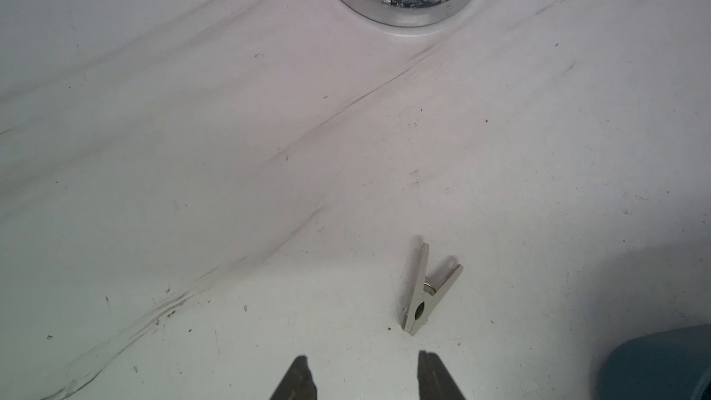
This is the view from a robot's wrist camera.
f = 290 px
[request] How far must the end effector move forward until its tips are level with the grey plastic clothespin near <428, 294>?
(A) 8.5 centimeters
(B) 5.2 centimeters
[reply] (A) 8.5 centimeters
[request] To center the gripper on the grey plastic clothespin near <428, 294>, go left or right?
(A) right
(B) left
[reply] (A) right
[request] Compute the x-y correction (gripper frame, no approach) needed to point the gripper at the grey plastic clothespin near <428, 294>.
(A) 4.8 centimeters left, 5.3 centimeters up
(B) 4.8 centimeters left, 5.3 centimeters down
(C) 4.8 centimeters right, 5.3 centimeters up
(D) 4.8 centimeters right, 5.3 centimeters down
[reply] (D) 4.8 centimeters right, 5.3 centimeters down
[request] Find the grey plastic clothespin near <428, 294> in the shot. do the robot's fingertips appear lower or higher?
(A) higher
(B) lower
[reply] (B) lower
